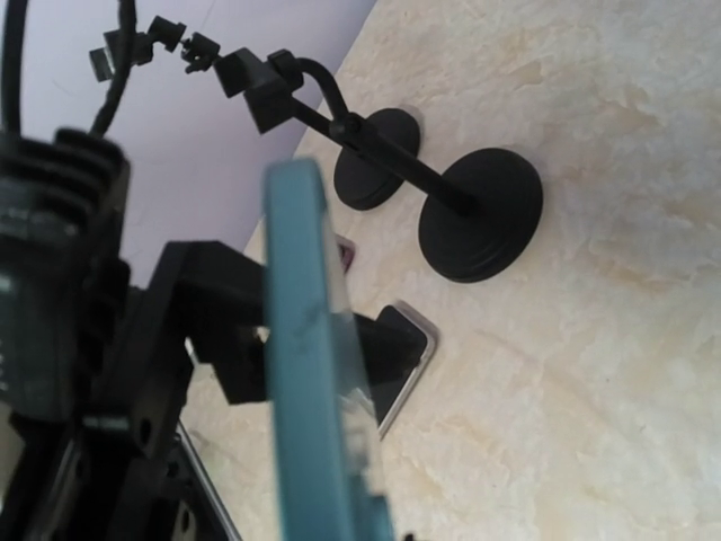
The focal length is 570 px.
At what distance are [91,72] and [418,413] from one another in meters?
0.536

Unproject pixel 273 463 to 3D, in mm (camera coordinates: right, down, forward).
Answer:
(-80, 187, 540)

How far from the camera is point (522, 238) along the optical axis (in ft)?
1.332

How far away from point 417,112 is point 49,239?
1.734 feet

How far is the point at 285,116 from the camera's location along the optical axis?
319mm

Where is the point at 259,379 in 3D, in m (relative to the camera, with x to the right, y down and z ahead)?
(-0.034, 0.039, 0.202)

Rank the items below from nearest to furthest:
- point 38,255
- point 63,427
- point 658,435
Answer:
point 38,255
point 63,427
point 658,435

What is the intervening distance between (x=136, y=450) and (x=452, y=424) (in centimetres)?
29.4

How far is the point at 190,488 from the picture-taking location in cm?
62.4

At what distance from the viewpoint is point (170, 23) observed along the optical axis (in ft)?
1.489

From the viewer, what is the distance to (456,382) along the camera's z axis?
1.351ft

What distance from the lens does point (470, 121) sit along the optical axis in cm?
50.4

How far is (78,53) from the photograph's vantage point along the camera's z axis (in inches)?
24.04

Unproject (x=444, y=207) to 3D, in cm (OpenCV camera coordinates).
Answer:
(7.2, -5.1, 46.1)

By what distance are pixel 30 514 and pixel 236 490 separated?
0.488 metres

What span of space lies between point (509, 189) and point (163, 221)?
1.580 feet

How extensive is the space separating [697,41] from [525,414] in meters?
0.284

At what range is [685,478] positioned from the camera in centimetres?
27.0

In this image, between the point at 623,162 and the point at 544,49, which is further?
the point at 544,49

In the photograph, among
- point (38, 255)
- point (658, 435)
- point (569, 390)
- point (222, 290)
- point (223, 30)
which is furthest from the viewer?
point (223, 30)

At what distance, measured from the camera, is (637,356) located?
1.038 ft

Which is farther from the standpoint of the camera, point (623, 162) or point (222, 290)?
point (623, 162)

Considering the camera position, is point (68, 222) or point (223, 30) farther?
point (223, 30)
